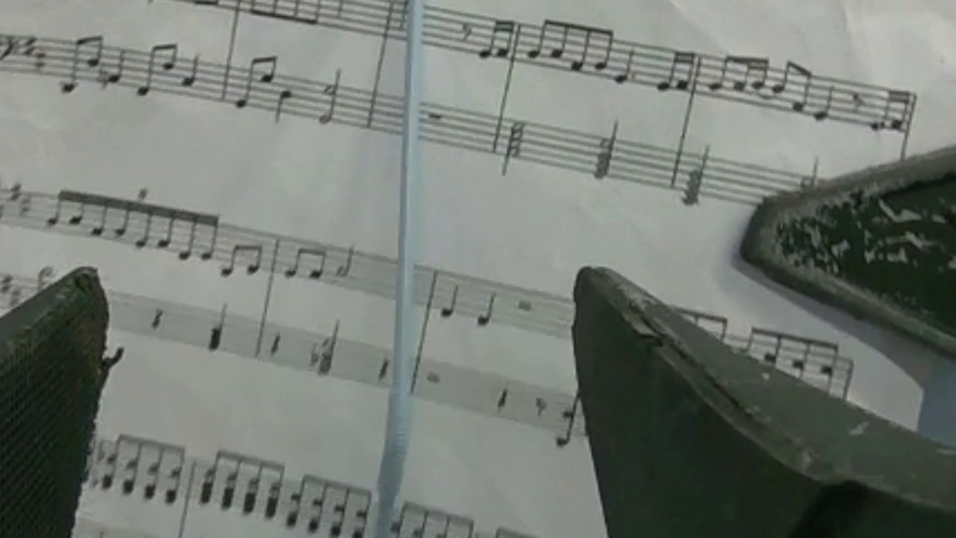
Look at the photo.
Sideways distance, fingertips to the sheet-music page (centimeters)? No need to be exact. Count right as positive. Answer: 7
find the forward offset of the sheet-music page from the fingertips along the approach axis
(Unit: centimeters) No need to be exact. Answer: 6
